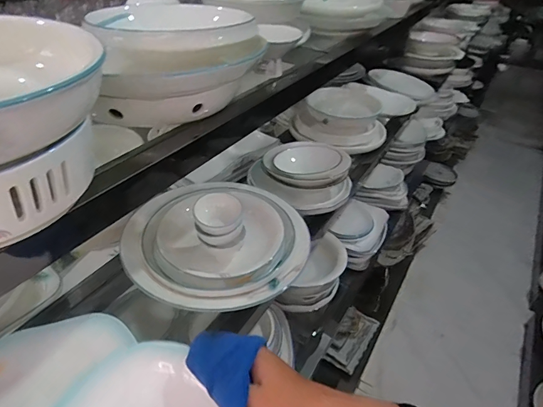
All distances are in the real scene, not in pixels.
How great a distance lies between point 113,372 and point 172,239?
350 mm

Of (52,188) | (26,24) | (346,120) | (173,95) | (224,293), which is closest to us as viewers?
(52,188)

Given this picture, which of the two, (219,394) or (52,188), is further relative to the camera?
(219,394)

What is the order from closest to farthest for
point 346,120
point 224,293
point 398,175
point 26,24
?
point 26,24 → point 224,293 → point 346,120 → point 398,175

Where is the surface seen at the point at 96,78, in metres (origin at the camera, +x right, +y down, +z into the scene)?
(-0.177, -0.127, 0.377)

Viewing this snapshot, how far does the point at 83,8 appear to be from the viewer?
2.03 metres

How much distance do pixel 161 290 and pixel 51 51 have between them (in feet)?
1.32

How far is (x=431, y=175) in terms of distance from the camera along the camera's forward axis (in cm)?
254.6

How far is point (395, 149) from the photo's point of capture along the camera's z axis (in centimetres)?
168.3

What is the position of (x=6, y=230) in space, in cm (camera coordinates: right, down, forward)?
(-23.2, 2.4, 32.3)

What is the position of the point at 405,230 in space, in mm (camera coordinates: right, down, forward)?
(600, 121, 1766)

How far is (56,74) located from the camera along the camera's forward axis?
16.50 inches

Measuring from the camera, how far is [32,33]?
40.3 centimetres

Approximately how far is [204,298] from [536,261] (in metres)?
2.08

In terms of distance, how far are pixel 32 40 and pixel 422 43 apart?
1.91 m

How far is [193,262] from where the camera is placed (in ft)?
2.39

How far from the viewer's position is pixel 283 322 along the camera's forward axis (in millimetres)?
1020

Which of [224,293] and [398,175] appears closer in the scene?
[224,293]

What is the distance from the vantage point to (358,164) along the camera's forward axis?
1.25m

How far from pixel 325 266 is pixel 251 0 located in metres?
0.74

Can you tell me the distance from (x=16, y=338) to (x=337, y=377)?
1.27 meters

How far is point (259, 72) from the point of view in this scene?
2.517 ft

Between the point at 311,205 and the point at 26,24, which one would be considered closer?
the point at 26,24
